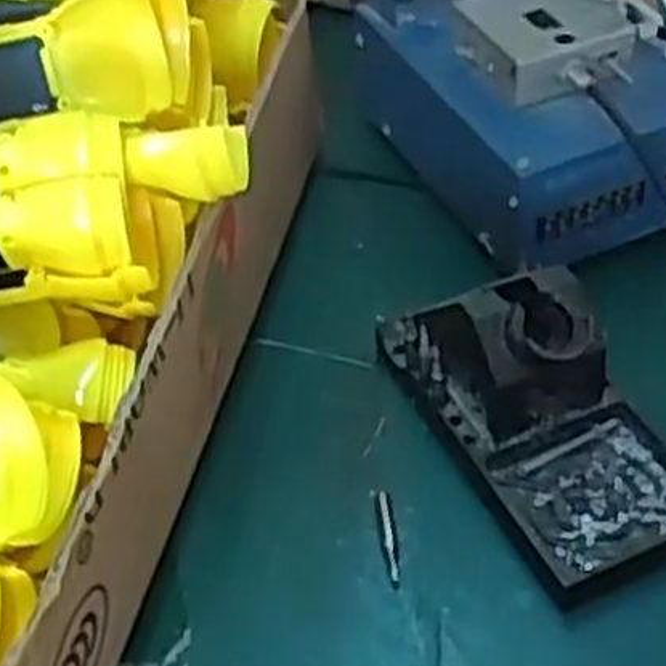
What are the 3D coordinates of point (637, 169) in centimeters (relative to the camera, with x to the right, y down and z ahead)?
(14.0, -7.5, 54.0)

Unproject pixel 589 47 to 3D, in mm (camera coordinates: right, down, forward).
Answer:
(119, -133, 550)

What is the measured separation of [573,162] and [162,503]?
23.5 centimetres

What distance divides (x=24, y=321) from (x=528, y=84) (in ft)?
0.829

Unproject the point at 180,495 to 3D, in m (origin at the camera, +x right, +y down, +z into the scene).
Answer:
(-0.060, 0.064, 0.468)

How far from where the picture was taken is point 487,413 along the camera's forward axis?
1.543ft

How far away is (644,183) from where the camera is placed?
0.548 meters

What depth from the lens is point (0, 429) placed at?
354 millimetres

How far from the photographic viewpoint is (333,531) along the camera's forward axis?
48.2 centimetres

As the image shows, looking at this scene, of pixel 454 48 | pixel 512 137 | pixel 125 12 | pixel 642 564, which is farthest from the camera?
pixel 454 48

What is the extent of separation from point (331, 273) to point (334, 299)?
0.64 inches

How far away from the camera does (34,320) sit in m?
0.465

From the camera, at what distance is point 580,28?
0.553 meters

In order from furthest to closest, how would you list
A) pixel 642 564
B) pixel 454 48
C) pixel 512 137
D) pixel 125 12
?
1. pixel 454 48
2. pixel 512 137
3. pixel 125 12
4. pixel 642 564

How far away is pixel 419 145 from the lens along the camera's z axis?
2.023ft

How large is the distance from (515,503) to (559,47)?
21.9 centimetres

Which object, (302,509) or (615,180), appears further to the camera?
(615,180)

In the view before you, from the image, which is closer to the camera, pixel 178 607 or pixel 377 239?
pixel 178 607

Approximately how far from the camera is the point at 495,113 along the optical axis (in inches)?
21.79

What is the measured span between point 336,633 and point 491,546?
7.1cm

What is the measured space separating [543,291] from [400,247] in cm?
14.8

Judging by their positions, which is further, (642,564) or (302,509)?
(302,509)

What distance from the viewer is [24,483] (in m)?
0.351
